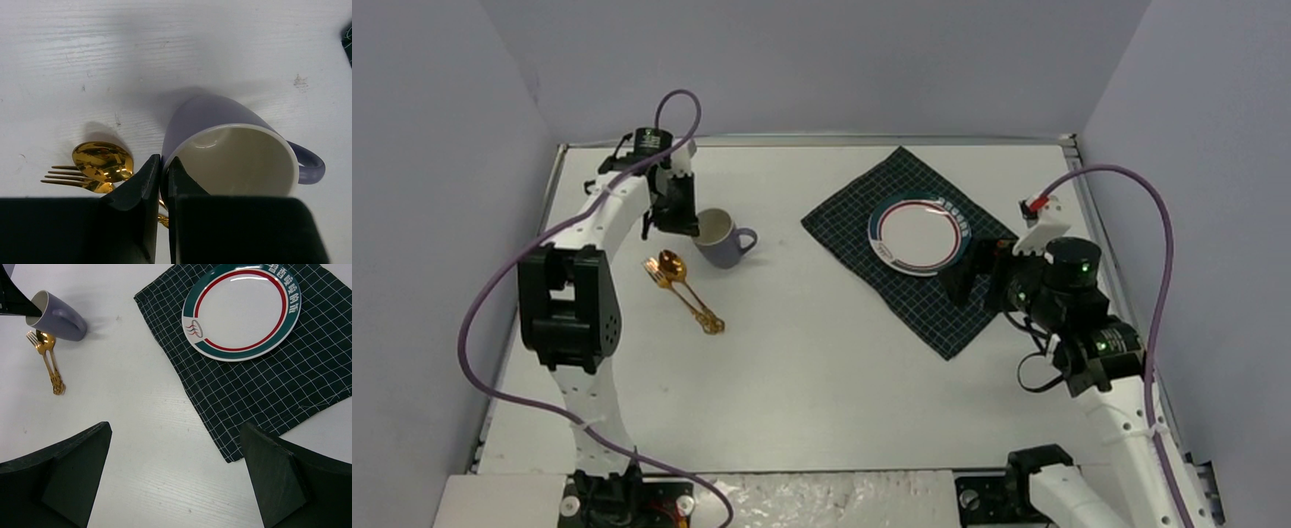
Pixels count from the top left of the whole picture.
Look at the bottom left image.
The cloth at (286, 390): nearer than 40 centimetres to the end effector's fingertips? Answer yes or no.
yes
